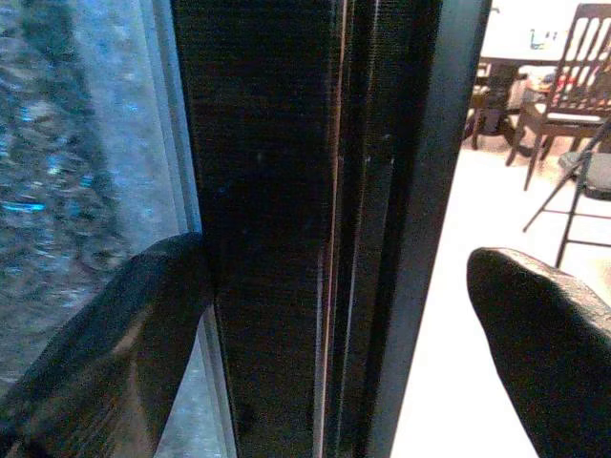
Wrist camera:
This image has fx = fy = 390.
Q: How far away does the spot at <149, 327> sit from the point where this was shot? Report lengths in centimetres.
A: About 6.3 centimetres.
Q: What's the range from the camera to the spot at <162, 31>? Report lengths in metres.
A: About 0.074 metres.
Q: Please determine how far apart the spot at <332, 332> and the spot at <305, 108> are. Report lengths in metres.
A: About 0.063 metres.
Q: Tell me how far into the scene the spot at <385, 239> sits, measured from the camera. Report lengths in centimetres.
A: About 9.4 centimetres.
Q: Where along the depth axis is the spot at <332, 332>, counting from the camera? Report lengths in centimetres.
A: About 10.8 centimetres.
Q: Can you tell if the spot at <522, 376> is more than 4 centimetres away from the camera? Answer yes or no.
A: Yes.
